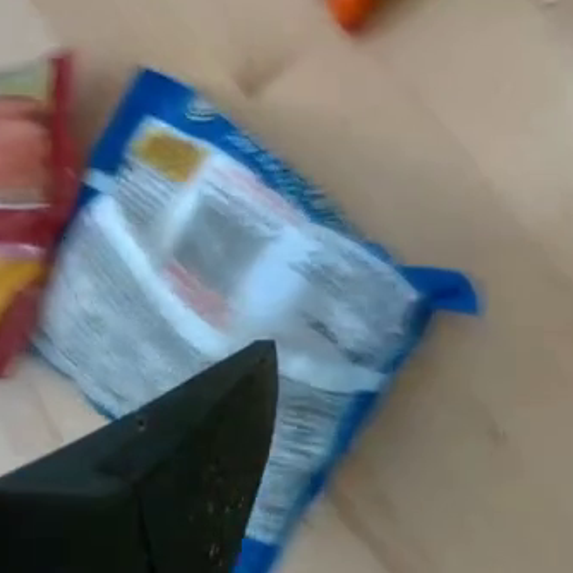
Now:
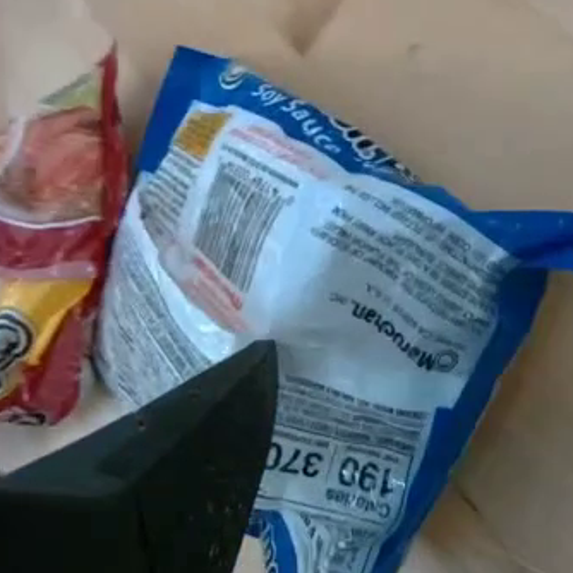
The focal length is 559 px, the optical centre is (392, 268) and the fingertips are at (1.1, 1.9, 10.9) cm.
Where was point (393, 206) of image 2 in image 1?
[349, 256]
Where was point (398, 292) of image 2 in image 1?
[345, 313]
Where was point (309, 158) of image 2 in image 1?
[282, 206]
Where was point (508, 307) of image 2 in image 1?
[414, 329]
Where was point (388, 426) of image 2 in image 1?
[322, 401]
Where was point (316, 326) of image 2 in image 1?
[284, 332]
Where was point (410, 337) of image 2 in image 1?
[348, 343]
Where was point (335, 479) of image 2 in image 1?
[279, 434]
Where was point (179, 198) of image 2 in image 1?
[148, 210]
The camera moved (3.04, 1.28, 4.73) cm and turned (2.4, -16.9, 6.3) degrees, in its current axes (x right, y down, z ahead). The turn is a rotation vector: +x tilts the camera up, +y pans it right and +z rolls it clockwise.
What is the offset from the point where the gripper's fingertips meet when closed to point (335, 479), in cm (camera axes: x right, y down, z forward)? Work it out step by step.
Same point in image 1: (279, 434)
Lens distortion: small
Corrected for the turn = (279, 434) rotated by (-2.4, 16.9, -6.3) degrees = (465, 460)
Shift in x = 465 − 335 = 130 px
Pixels from centre = 465 − 392 = 73 px
Depth = (focal length × move right − pixels from centre × move ahead) / shift = (559 × 3.04 − 73 × 4.73) / 130 = (1699.36 − 345.29) / 130 = 1354.07 / 130 = 10.4 cm
Right of the camera = (x − centre x) × depth / focal length = (335 − 392) × 10.4 / 559 = -1.1 cm
Down from the camera = (y − centre y) × depth / focal length = (479 − 268) × 10.4 / 559 = 3.9 cm
Offset = (right, down, depth) − fingertips = (-1.1, 3.9, 10.4) − (1.1, 1.9, 10.9) = (-2.2, 2.0, -0.5) cm
Between the fingers? no
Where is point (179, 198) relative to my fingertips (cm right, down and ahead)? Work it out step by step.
Same point in image 1: (148, 210)
Lens distortion: small
Corrected for the turn = (148, 210) rotated by (-2.4, 16.9, -6.3) degrees = (323, 254)
Shift in x = 323 − 179 = 144 px
Pixels from centre = 323 − 392 = -69 px
Depth = (focal length × move right − pixels from centre × move ahead) / shift = (559 × 3.04 − (-69) × 4.73) / 144 = (1699.36 − (-326.37)) / 144 = 2025.73 / 144 = 14.1 cm
Right of the camera = (x − centre x) × depth / focal length = (179 − 392) × 14.1 / 559 = -5.4 cm
Down from the camera = (y − centre y) × depth / focal length = (198 − 268) × 14.1 / 559 = -1.8 cm
Offset = (right, down, depth) − fingertips = (-5.4, -1.8, 14.1) − (1.1, 1.9, 10.9) = (-6.5, -3.7, 3.2) cm
Between the fingers? no
